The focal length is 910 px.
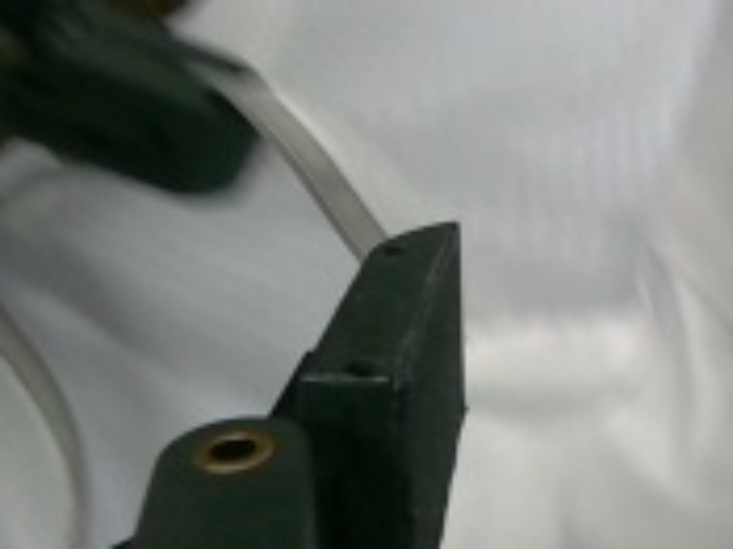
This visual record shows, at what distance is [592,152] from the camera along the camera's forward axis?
0.243 meters

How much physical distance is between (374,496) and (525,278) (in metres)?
0.156

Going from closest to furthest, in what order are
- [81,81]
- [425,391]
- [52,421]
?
[425,391], [81,81], [52,421]

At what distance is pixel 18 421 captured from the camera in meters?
0.240

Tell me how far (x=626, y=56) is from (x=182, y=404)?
0.158 metres

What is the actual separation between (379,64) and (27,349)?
0.125 m

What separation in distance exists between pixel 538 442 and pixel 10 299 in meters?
0.148

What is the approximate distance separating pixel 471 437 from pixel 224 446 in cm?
13.4

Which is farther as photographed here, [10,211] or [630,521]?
[10,211]

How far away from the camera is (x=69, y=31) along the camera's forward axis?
0.545 feet

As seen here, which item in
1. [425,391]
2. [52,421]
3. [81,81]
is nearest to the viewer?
[425,391]

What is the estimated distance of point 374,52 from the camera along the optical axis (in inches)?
11.42

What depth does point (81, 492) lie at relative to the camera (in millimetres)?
223

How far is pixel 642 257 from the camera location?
0.712 ft

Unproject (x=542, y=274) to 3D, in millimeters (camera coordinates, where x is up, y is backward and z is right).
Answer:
(0, -223, 44)

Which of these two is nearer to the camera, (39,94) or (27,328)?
(39,94)

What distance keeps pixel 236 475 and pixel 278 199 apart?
19.7 cm

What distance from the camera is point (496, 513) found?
0.189 m

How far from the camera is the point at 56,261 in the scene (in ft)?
0.871

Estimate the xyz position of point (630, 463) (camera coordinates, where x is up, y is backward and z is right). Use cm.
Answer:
(-4.0, -18.7, 5.6)

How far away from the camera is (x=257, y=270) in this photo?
0.248 meters

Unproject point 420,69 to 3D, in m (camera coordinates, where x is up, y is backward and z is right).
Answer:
(0.063, -0.281, 0.018)

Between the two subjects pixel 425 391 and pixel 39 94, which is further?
pixel 39 94
